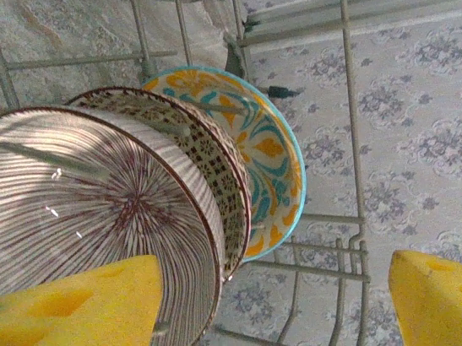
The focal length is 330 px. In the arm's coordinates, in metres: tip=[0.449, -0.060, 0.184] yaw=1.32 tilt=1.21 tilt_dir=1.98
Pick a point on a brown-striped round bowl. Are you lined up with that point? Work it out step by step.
Brown-striped round bowl: at (94, 211)
Where the gripper would land if lowered vertically: (25, 248)
Offset right in the image ≈ 0.023 m
Offset up in the image ≈ 0.015 m
Image right, in the arm's axes = (cos(yaw), sin(yaw)) = (cos(1.32), sin(1.32)) = (0.248, 0.969)
Image up, in the arm's axes = (-sin(yaw), cos(yaw)) = (-0.969, 0.248)
Move = offset right · image right + offset up · image up = 0.023 · (0.248, 0.969) + 0.015 · (-0.969, 0.248) = (-0.009, 0.026) m
New position = tip + move = (0.449, -0.060) + (-0.009, 0.026) = (0.440, -0.034) m
Length of the move = √((-0.009)² + 0.026²) = 0.028 m
Lined up (within 0.02 m)? 0.028 ≥ 0.02, so no
